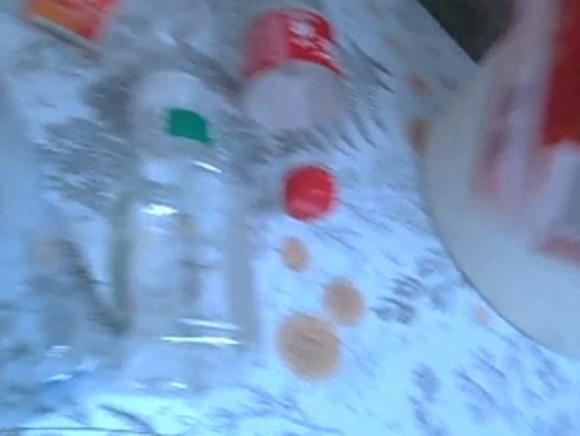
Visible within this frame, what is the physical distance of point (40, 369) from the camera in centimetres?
36.4

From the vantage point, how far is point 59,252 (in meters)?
0.396

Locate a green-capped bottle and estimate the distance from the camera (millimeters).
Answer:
(183, 231), 438 millimeters

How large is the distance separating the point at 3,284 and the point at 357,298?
0.193 m

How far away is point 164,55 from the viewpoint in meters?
0.504

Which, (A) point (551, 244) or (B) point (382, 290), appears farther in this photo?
(B) point (382, 290)

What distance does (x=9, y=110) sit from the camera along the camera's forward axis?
418 mm

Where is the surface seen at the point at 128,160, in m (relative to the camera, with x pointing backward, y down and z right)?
(-0.448, -0.032, -0.086)

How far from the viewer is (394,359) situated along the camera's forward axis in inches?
18.31

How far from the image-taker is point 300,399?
1.382ft

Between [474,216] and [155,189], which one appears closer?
[155,189]

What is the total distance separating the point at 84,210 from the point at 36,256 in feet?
0.121

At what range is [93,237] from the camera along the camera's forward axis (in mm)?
412

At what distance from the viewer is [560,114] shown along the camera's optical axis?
0.144 metres

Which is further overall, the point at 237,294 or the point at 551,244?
the point at 237,294

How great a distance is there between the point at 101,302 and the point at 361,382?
0.491ft

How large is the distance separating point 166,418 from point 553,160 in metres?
0.275

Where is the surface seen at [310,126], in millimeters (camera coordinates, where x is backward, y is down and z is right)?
(-522, -59, 14)
